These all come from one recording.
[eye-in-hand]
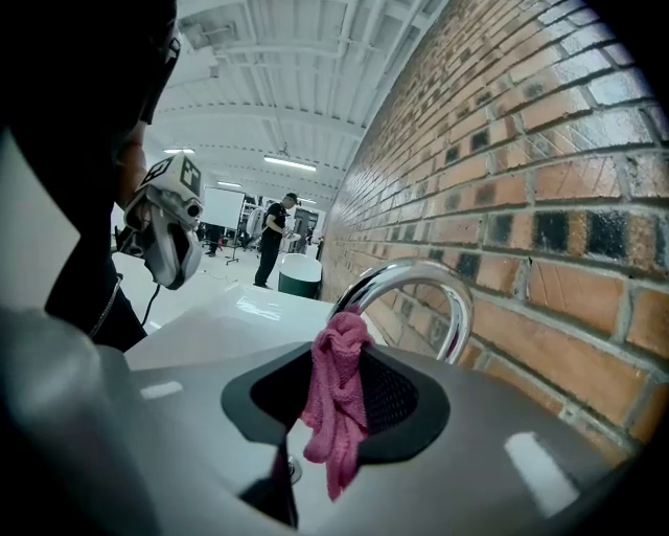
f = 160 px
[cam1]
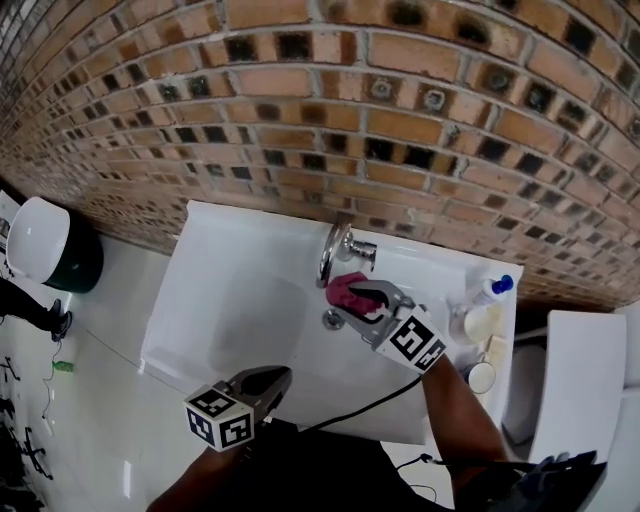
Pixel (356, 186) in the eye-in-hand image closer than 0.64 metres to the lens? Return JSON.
{"result": false}

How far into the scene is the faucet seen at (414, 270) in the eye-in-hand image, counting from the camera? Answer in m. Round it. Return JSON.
{"result_m": 0.1}

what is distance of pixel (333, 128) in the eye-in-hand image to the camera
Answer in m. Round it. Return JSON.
{"result_m": 2.0}

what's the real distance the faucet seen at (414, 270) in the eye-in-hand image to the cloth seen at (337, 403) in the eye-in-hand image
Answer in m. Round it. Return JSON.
{"result_m": 0.1}

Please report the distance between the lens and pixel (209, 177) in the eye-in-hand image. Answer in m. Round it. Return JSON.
{"result_m": 3.9}

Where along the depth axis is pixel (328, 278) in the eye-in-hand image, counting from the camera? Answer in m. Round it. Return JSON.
{"result_m": 1.7}

